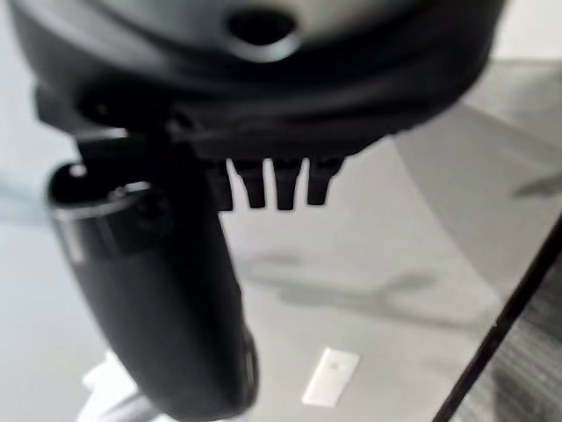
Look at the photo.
in the picture how much farther away the spot at (x=230, y=358) is than the spot at (x=51, y=98)
Give it in cm. 5.9
Is it the spot at (x=173, y=75) or the spot at (x=192, y=318) that's closer to the camera? spot at (x=173, y=75)
From where this photo was taken, how far away is the spot at (x=140, y=214)? Give it in cm. 6.7
Guess how far the spot at (x=377, y=193) is from the lens. Give it in cm. 44.8
What's the depth to the spot at (x=138, y=263)? Give it in cm. 7.0
I'd like to know the distance between the spot at (x=51, y=98) and the spot at (x=173, y=75). Give it in cm. 3.1
Distance, the spot at (x=192, y=318) to the spot at (x=377, y=193)? Give it in cm. 41.8
